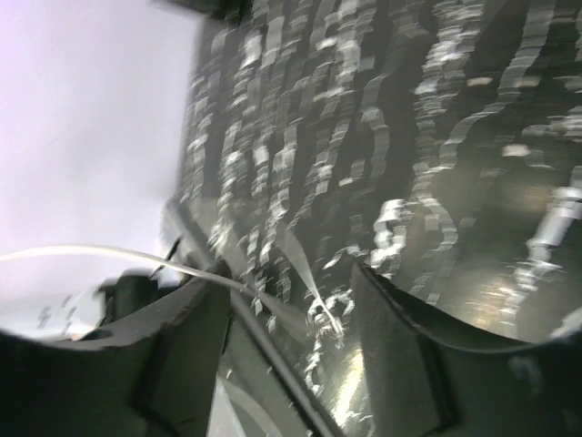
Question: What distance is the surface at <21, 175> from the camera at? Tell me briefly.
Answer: The z-distance from the camera to the surface at <21, 175> is 640 mm.

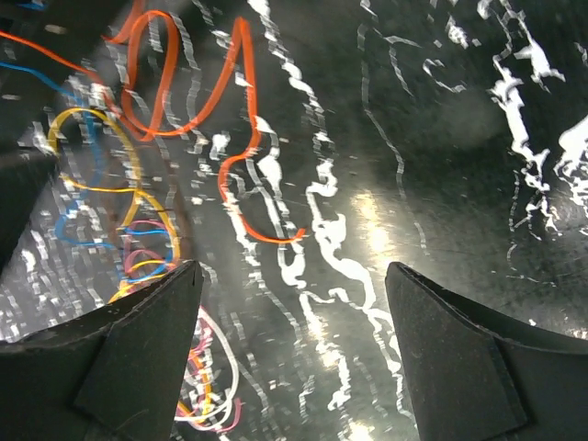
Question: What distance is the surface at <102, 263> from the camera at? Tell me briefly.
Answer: The z-distance from the camera to the surface at <102, 263> is 393 mm.

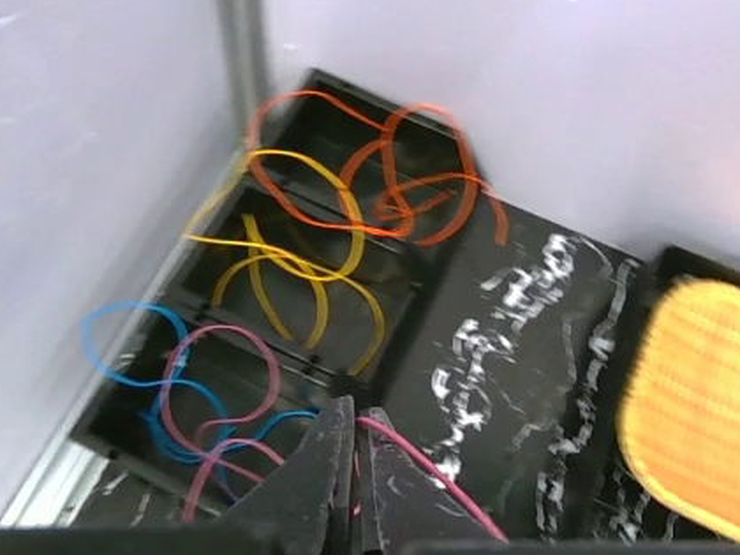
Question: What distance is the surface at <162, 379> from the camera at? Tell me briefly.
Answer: The z-distance from the camera to the surface at <162, 379> is 493 mm.

